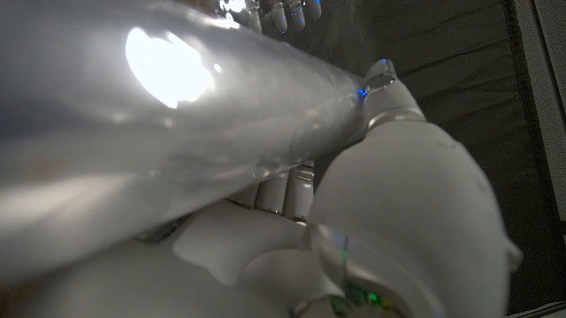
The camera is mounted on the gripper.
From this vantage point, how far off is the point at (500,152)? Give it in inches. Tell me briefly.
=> About 23.1 inches from the camera.
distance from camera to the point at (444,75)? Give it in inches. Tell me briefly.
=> Approximately 23.0 inches.
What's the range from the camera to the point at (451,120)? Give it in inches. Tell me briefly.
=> 23.2 inches or so.
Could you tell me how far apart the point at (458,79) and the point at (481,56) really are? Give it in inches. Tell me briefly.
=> Somewhere around 3.4 inches.
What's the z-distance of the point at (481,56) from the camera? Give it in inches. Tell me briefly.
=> Close to 22.7 inches.
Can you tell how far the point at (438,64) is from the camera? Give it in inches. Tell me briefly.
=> That's 23.0 inches.
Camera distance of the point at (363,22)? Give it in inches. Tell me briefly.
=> Estimated at 23.2 inches.
